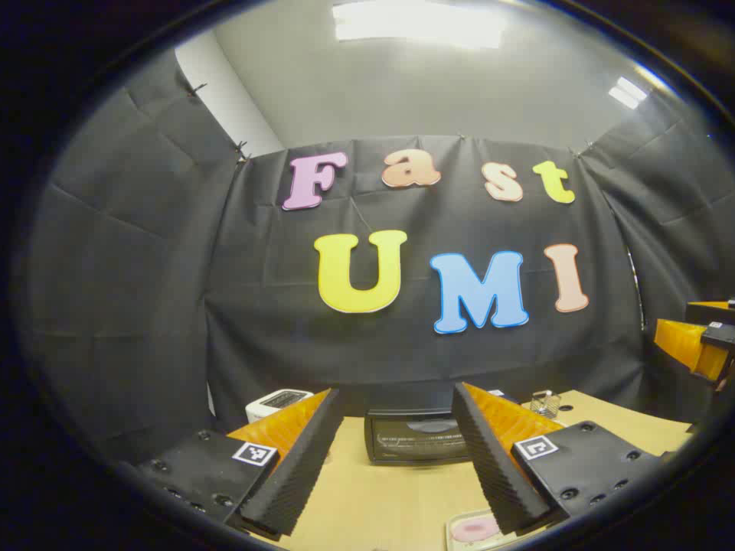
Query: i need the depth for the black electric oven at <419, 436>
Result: 0.433 meters.
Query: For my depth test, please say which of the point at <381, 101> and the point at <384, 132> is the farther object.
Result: The point at <384, 132>.
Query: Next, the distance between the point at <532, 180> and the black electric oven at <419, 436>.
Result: 1.306 meters.
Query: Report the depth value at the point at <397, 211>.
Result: 0.976 meters.
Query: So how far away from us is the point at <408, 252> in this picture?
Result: 0.905 meters.
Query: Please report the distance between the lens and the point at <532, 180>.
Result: 0.940 meters.
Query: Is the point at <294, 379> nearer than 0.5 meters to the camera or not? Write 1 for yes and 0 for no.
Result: 0
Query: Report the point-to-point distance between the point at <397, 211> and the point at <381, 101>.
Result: 1.905 meters.
